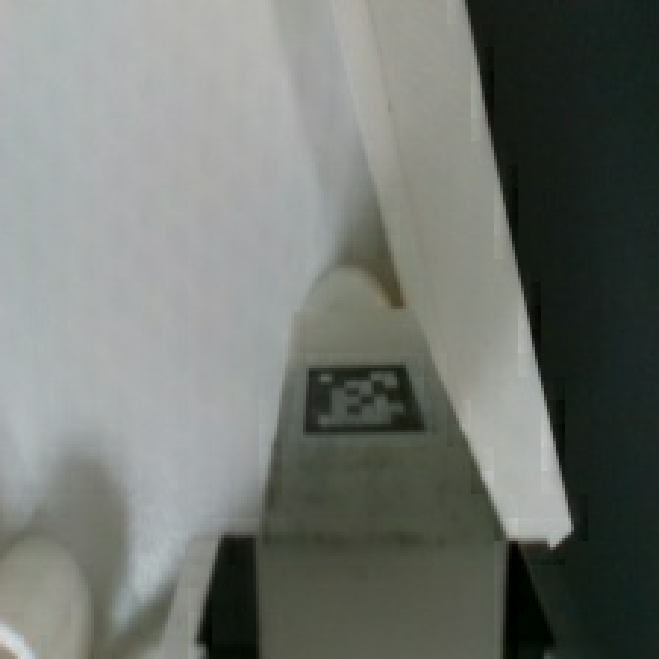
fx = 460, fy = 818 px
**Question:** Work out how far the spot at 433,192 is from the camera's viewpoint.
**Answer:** I'd say 0.115 m.

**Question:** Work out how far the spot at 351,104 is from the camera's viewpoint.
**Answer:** I'd say 0.136 m.

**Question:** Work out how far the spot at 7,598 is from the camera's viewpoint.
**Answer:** I'd say 0.139 m.

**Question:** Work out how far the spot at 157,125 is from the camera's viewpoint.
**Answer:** I'd say 0.136 m.

